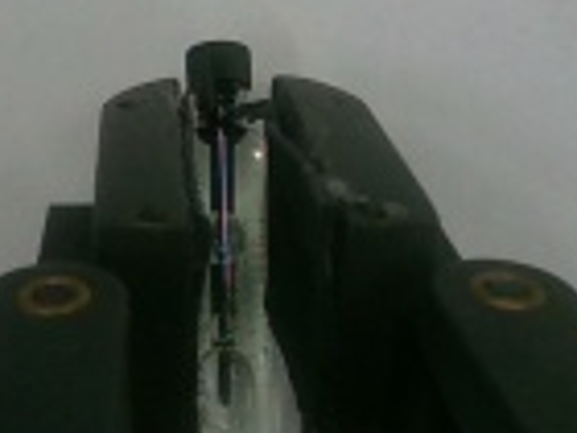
Operator: What's the z-distance of the surface at (484, 76) from the camera (centimetres)?
Robot: Measured from the camera, the surface at (484, 76) is 11.8 cm away.
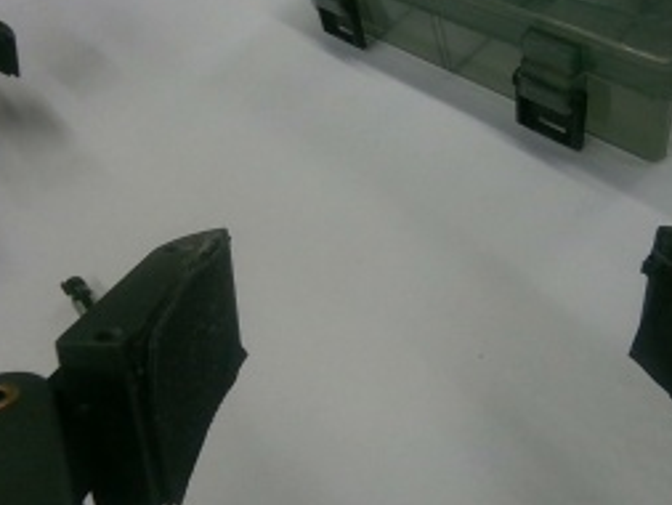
Operator: What's the z-distance of the surface at (83, 224) from the camera (centimetres)?
Robot: Measured from the camera, the surface at (83, 224) is 27.7 cm away.
